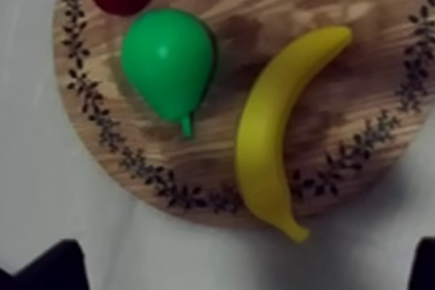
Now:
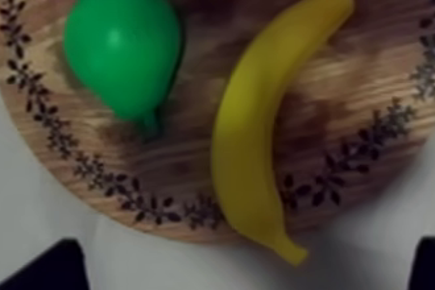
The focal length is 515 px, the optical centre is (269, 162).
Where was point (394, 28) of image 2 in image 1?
[384, 55]
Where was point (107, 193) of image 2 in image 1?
[146, 181]
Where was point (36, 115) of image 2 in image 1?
[90, 116]
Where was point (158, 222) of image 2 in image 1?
[188, 206]
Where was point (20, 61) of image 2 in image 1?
[79, 71]
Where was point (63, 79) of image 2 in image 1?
[116, 87]
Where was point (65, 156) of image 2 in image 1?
[113, 150]
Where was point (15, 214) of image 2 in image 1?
[62, 200]
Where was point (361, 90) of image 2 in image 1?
[356, 103]
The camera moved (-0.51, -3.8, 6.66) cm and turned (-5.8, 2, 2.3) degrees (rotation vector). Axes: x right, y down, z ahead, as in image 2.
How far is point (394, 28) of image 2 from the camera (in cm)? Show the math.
Match in image 1: (384, 55)
Lens distortion: too large to triangulate
Depth: about 27.3 cm
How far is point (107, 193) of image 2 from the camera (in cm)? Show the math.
Match in image 1: (146, 181)
Lens distortion: too large to triangulate
Depth: about 30.3 cm
